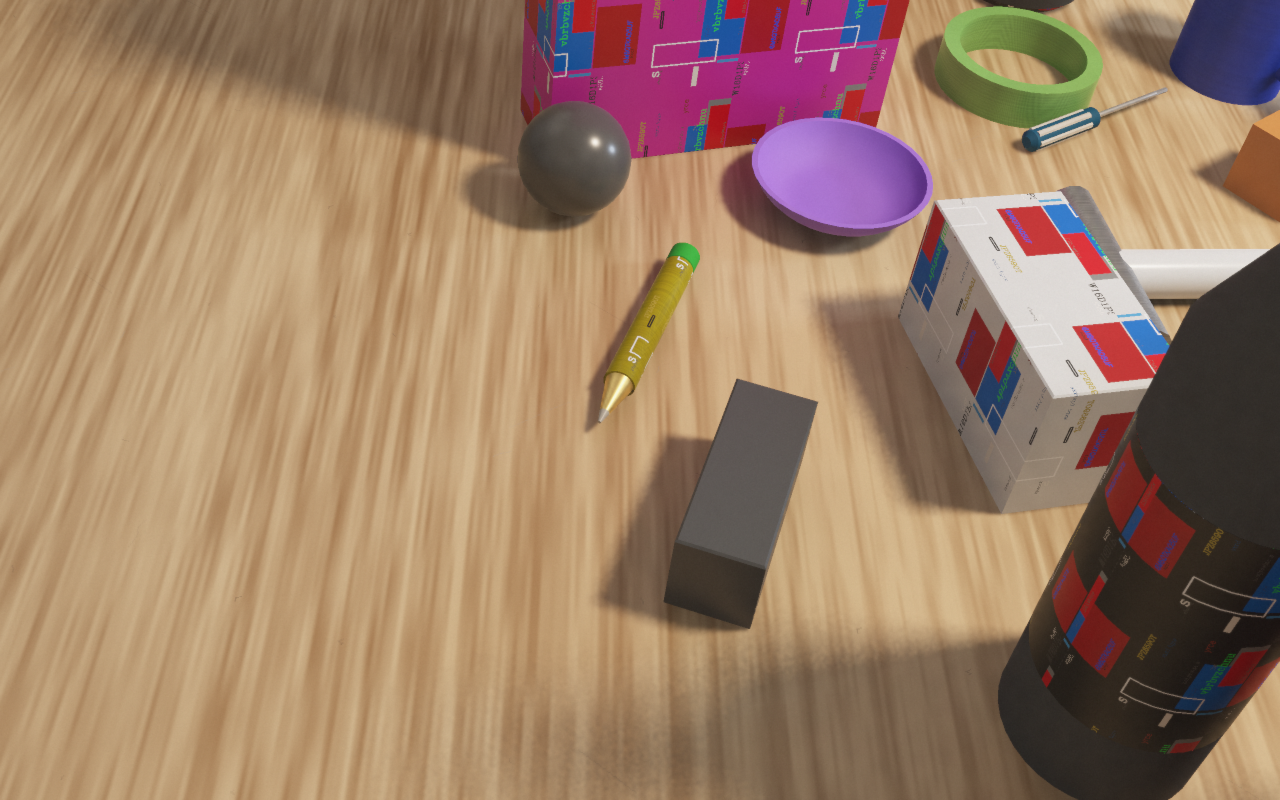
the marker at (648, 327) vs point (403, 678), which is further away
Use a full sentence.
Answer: Of the marker at (648, 327) and point (403, 678), the one farther from the camera is the marker at (648, 327).
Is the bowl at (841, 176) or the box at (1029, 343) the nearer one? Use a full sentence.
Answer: Comparing the bowl at (841, 176) and the box at (1029, 343), the smaller distance from the camera belongs to the box.
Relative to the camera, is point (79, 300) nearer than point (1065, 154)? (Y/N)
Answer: Y.
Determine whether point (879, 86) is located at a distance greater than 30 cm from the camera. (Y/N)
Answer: Y.
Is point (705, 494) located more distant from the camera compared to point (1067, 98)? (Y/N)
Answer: N.
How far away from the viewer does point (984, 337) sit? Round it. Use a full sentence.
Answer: The estimated depth of point (984, 337) from the camera is 59 cm.
